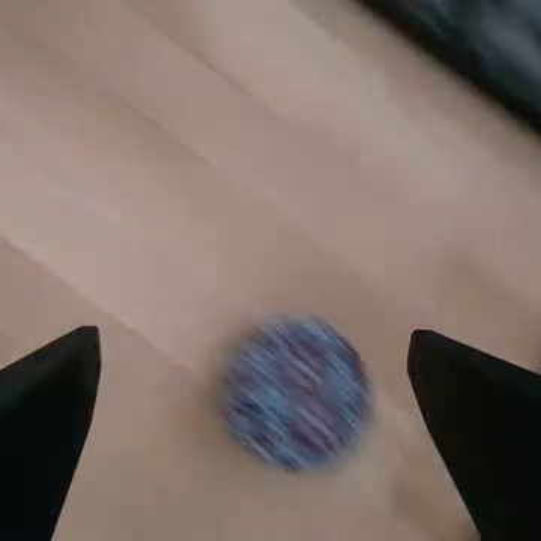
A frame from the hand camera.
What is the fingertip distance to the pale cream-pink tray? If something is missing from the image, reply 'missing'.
missing
Does the photo show a speckled purple holder?
Yes
